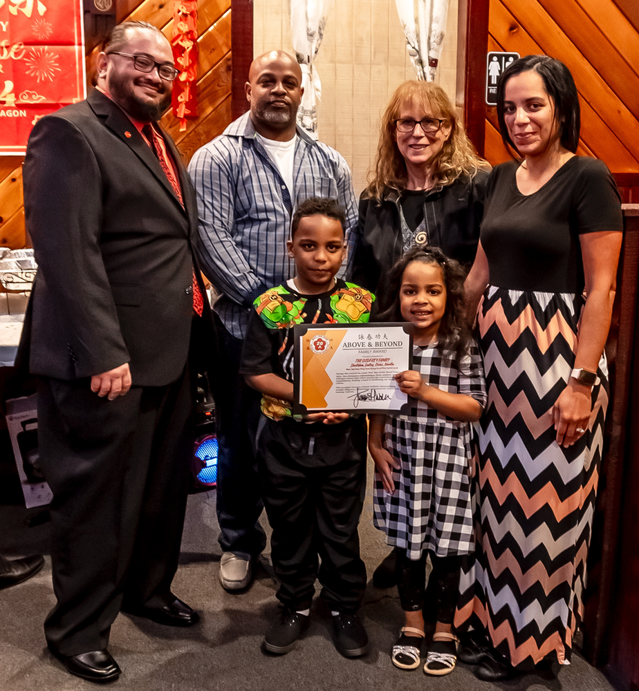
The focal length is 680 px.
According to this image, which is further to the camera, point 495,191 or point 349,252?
point 349,252

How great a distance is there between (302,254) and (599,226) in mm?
725

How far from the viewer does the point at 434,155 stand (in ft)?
6.52

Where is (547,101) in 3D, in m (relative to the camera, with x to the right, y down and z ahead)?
(0.53, -0.56, 1.56)

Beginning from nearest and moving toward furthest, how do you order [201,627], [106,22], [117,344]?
[117,344] < [201,627] < [106,22]

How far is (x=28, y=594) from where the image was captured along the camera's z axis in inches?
87.8

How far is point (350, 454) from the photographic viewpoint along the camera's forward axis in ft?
6.04

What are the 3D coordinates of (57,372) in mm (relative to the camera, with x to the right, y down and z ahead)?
(-647, 68, 1670)

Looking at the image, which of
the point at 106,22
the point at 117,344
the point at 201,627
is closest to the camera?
the point at 117,344

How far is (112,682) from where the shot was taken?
1.76 meters

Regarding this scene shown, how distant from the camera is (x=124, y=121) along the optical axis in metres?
1.72

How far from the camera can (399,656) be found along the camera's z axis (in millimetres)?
1830

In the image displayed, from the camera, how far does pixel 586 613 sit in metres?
1.86

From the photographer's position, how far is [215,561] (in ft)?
8.05

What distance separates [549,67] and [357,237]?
77cm

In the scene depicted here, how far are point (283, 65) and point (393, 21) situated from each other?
7.62 feet

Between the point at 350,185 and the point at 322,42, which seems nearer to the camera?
the point at 350,185

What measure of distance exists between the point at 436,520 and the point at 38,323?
114 cm

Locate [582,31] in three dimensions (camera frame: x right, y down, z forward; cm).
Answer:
(163, -195, 419)

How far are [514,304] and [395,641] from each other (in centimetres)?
103

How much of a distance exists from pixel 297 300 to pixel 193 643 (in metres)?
1.03

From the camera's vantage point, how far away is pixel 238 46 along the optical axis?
12.6 ft
